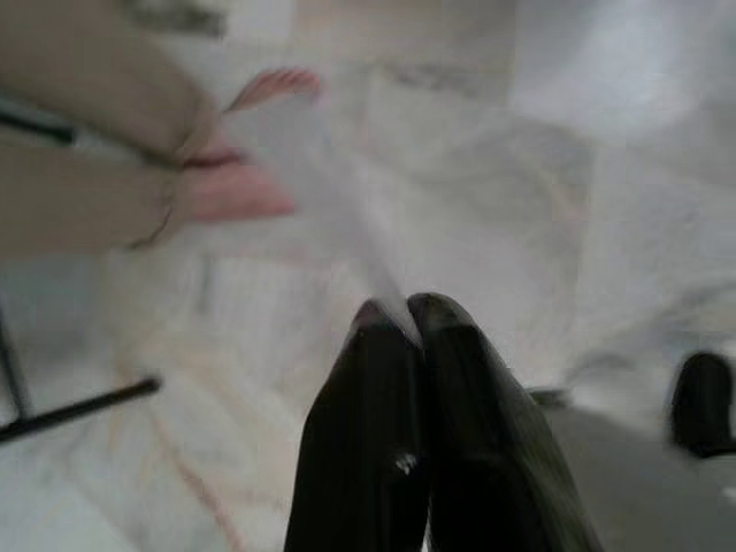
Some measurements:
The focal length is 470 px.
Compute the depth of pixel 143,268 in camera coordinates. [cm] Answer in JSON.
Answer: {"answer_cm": 79.8}
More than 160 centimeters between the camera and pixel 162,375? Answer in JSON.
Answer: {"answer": false}
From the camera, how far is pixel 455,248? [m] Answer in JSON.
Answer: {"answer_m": 0.658}
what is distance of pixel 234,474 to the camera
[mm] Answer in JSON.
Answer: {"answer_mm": 708}
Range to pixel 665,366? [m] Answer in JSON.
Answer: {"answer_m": 0.612}
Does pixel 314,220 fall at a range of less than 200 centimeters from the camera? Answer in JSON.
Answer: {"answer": true}
